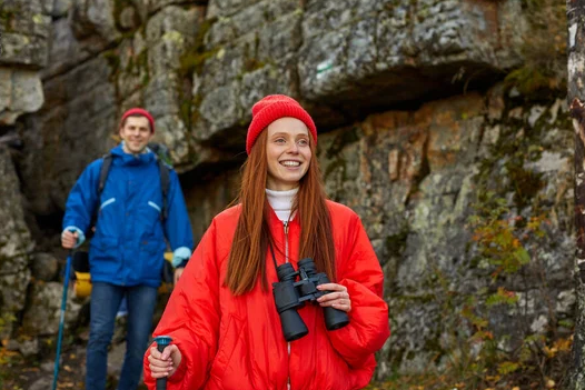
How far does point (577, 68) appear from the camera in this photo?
4.37m

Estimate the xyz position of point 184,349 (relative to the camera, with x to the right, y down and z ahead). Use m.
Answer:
(-0.46, 0.66, 3.18)

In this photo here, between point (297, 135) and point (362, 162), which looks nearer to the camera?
point (297, 135)

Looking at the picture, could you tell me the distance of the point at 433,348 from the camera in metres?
6.55

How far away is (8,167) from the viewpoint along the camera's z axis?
31.1 ft

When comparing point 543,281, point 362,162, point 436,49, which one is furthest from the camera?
point 362,162

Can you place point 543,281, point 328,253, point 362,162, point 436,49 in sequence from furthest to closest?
point 362,162
point 436,49
point 543,281
point 328,253

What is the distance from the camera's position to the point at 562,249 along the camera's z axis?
241 inches

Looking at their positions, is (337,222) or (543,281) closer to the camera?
(337,222)

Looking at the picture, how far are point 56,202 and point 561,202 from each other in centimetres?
745

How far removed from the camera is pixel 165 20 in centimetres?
989

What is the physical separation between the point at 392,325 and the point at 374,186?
5.48 ft

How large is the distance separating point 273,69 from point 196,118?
1.33 metres

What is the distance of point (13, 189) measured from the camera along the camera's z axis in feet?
30.9

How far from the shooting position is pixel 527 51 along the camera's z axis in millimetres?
7049

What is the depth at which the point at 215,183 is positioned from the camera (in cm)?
996

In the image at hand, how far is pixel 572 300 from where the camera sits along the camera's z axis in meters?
5.81

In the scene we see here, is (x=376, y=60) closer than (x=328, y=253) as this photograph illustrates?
No

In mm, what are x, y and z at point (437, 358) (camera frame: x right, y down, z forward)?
(1250, 1409, 6450)

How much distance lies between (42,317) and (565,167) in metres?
6.08

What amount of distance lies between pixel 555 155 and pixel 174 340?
4563 millimetres

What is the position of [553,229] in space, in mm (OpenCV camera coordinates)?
(2177, 288, 6261)

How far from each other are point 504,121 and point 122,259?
12.6 feet
